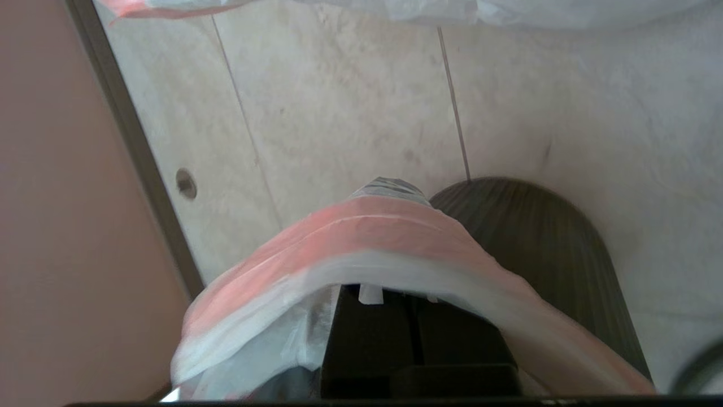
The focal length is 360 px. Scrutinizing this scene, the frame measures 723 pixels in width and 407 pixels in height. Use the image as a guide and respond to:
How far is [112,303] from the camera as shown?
25.79 inches

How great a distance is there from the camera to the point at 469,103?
329 millimetres

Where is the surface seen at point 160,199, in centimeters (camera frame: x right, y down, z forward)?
(-40.6, -1.0, 72.4)

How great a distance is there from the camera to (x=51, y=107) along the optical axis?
1.971 ft

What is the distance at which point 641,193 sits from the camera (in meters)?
0.282

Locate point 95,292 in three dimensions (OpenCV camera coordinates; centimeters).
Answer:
(-47.4, 15.6, 63.6)

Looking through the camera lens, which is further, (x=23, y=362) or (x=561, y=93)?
(x=23, y=362)

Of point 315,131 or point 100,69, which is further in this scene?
point 100,69

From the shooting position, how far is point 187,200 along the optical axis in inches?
27.11

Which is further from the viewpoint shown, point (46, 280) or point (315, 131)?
point (46, 280)

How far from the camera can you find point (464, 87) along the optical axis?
1.070 feet

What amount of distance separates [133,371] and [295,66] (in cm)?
64.3

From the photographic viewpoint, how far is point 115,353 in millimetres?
654

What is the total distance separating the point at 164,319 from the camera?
72.4 centimetres

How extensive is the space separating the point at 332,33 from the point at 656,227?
34.3 cm

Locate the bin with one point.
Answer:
(536, 254)

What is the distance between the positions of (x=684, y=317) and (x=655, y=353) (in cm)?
4.5

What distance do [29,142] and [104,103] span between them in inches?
5.31
